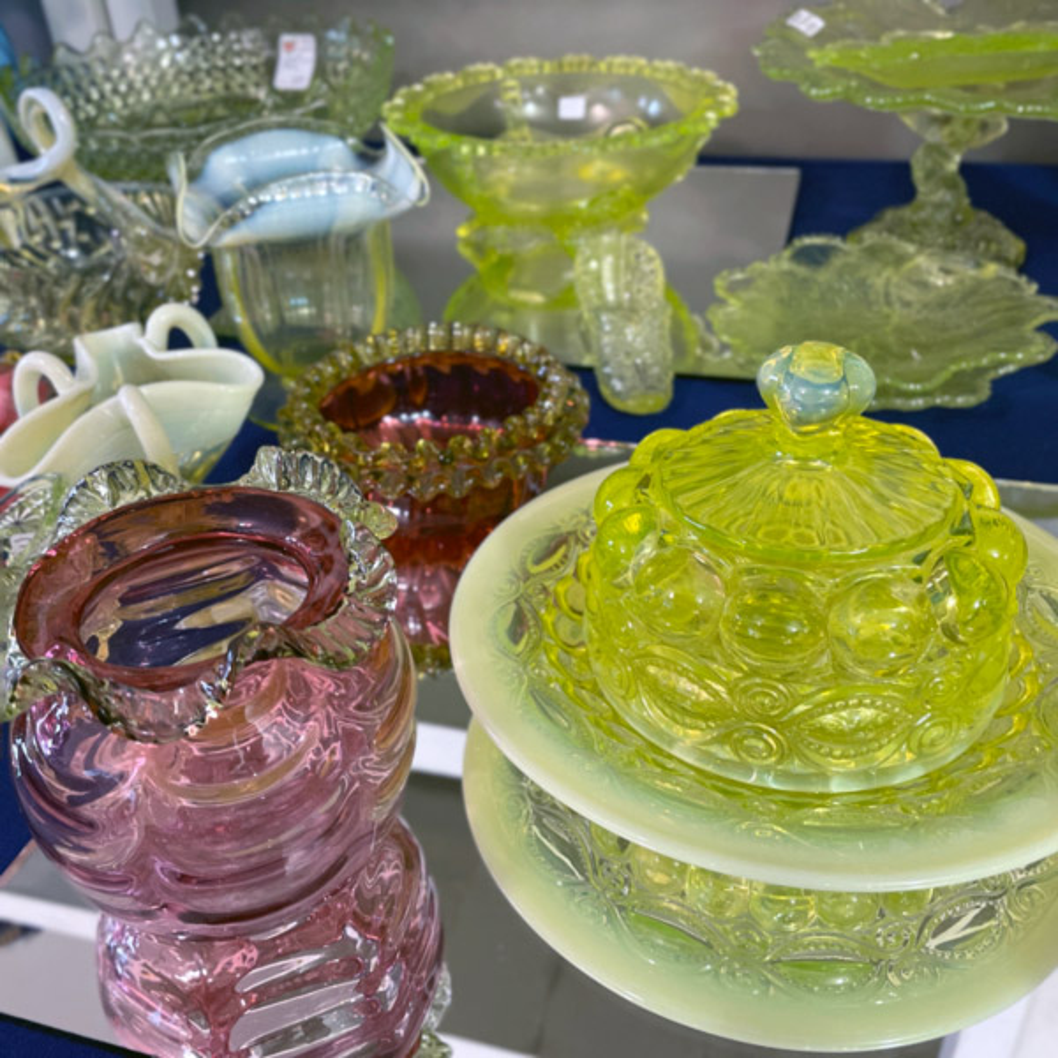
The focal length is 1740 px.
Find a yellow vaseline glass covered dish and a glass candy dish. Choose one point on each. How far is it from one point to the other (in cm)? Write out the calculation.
Yellow vaseline glass covered dish: pixel (803, 589), depth ~ 51.4 cm
Glass candy dish: pixel (556, 175), depth ~ 83.3 cm
Offset in the image plane ~ 19.9 cm
Depth offset = 83.3 - 51.4 = 31.9 cm
Straight-line distance = sqrt(offset in the image plane**2 + depth offset**2) = sqrt(19.9**2 + 31.9**2) = 37.6 cm
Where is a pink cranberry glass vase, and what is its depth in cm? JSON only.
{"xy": [438, 447], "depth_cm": 65.1}
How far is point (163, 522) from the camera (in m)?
0.553
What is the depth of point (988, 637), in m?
0.521
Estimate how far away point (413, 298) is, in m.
0.895
